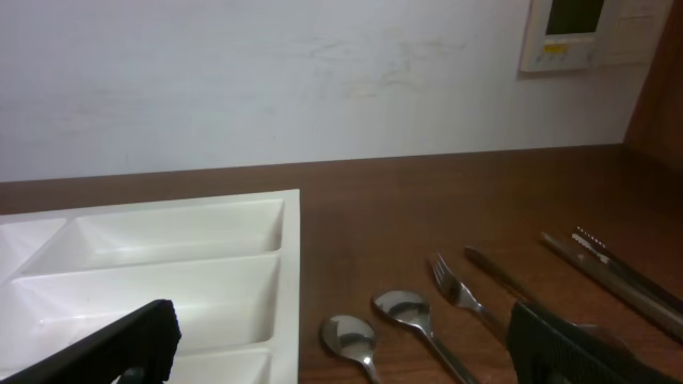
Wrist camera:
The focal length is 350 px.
### How far must the end effector travel sideways and vertically to aim directly at the spoon seen at [347, 334]? [inches] Leave out the unit. Count right and down as positive.
[0, 6]

### Say how far the tool tip is from the fork seen at [454, 289]. [inches] Leave out the unit.
11

### Moving forward 4 inches along where it's aimed, does the hand stay short of the spoon seen at [347, 334]? Write 1 for yes and 0 for no.
1

